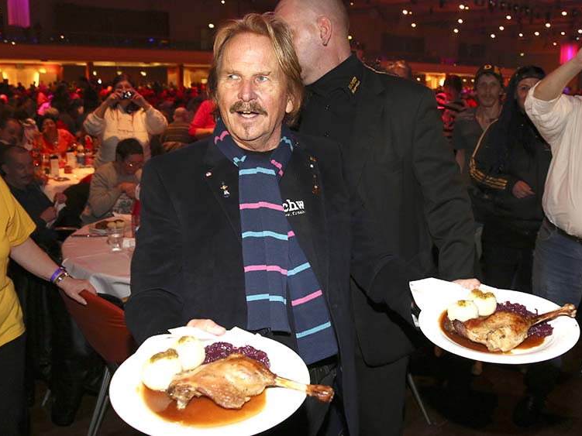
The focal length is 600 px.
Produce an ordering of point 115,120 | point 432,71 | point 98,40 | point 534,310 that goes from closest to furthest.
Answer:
point 534,310 → point 115,120 → point 98,40 → point 432,71

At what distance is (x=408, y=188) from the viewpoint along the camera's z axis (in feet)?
7.56

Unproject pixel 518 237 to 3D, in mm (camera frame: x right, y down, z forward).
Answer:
(1477, 126, 3886)

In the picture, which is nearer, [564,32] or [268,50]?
[268,50]

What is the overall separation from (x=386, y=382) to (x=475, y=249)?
65 cm

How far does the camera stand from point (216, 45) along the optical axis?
1.65m

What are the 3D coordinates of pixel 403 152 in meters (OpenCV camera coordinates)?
(0.43, -0.25, 2.26)

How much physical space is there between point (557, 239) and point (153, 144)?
13.2 ft

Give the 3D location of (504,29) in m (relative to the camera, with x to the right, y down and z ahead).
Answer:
(13.47, -11.91, 37.63)

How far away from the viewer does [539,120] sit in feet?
10.0

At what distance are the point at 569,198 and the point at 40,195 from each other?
3.62 meters

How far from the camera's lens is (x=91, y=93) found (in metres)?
11.8

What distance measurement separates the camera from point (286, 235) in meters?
1.67

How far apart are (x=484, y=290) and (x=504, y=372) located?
2.64 meters

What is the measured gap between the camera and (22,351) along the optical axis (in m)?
2.59

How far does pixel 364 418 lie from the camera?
2.47 metres

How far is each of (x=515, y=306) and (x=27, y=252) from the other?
82.4 inches

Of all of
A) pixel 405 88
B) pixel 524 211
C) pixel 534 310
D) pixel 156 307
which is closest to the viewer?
pixel 156 307

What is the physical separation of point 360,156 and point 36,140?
624 centimetres

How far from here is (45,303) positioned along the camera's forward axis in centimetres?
360

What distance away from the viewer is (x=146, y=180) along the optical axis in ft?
5.28

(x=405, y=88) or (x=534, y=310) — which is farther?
(x=405, y=88)

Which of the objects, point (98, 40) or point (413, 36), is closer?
point (98, 40)
